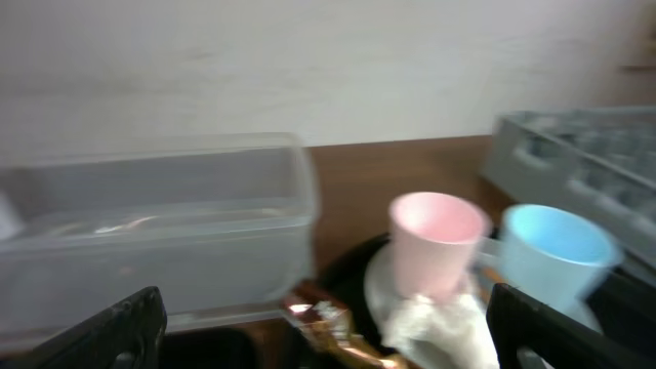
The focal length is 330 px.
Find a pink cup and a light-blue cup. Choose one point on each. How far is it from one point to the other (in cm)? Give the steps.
Pink cup: pixel (441, 224), depth ≈ 31.8 cm
Light-blue cup: pixel (534, 265), depth ≈ 26.0 cm
Difference in the image plane ≈ 6.0 cm
Depth difference = 31.8 - 26.0 = 5.8 cm
Straight-line distance = √(difference in the image plane² + depth difference²) = √(6.0² + 5.8²) = 8.3 cm
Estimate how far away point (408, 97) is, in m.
0.641
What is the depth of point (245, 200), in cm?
44.5
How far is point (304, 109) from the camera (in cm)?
60.4
